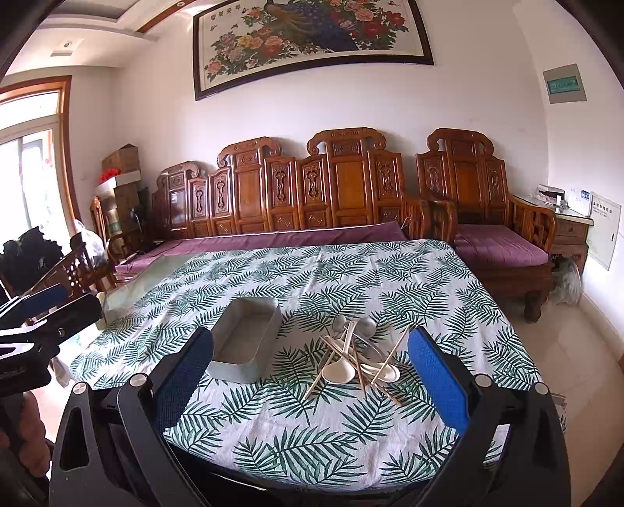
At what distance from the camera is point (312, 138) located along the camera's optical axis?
4.726 ft

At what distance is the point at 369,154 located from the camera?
1.397 metres

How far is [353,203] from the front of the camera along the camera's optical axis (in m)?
1.496

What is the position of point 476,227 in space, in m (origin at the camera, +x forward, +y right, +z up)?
(1.214, 1.021, 0.220)

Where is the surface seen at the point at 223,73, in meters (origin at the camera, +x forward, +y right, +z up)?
(1.330, -0.668, 1.456)

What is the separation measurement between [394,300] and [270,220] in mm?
1245

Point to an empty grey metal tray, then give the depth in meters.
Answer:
(234, 370), 0.366 meters

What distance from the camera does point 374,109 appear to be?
4.311ft

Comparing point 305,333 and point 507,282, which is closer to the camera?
point 305,333

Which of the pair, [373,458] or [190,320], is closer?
[373,458]

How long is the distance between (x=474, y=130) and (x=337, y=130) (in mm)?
990

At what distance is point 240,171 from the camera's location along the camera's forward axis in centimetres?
160.7

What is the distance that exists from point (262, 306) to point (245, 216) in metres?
1.253

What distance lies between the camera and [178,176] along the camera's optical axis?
1.723 meters

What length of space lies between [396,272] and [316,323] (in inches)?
12.15

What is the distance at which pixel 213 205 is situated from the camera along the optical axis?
1713 millimetres

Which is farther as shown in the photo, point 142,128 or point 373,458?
point 142,128

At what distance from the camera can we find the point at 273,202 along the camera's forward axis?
5.269 ft
